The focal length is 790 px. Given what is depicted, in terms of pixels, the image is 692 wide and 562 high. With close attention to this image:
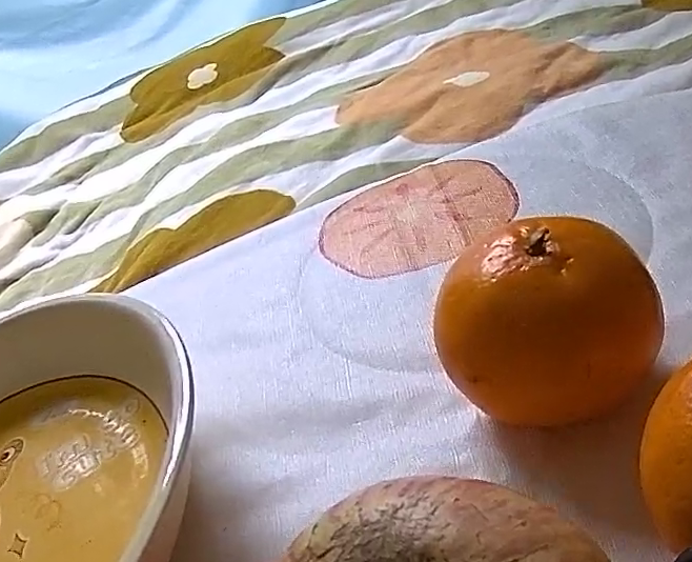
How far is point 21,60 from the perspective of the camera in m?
1.473

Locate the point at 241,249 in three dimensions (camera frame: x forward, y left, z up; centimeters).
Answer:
(35.4, 4.7, 1.5)

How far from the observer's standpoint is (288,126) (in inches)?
35.63

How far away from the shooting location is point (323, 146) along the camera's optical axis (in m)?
0.830

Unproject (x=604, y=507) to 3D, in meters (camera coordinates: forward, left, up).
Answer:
(0.186, -0.066, -0.056)

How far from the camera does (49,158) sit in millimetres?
1162

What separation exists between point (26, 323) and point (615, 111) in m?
0.276

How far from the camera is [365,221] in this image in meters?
0.336

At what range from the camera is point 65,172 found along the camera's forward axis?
3.598 feet

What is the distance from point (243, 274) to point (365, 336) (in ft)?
0.274

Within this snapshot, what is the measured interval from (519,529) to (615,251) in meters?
0.109

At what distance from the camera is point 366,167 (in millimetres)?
747

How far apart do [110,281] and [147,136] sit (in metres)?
0.364

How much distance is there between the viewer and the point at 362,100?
89.9cm

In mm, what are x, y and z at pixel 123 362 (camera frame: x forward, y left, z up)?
(289, 84, -28)

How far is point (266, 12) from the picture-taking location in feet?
5.075

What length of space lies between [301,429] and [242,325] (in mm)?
70
